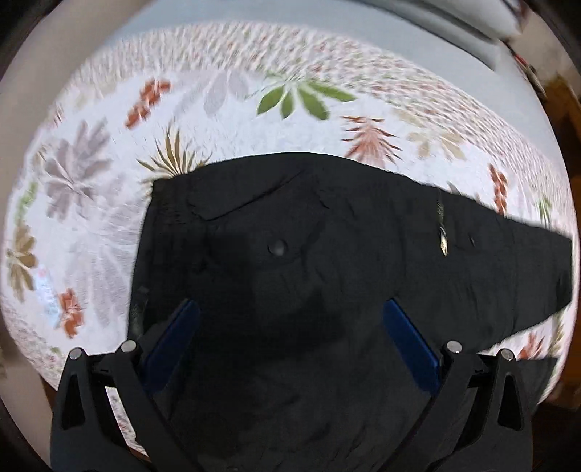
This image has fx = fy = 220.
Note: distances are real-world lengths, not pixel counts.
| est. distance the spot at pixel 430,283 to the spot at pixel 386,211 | 88 millimetres |
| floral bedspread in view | Yes |
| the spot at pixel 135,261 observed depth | 178 millimetres |
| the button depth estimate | 187 millimetres |
